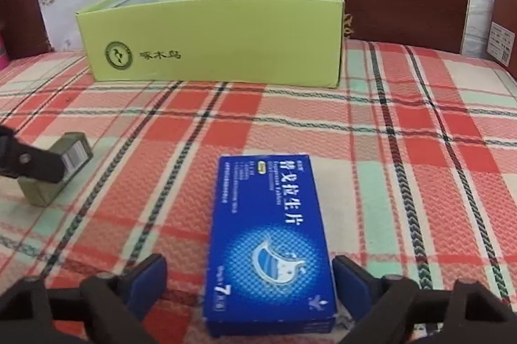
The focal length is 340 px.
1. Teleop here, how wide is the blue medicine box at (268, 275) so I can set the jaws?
4.9 cm
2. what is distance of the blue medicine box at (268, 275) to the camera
12.9 cm
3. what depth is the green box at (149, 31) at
30.2 cm
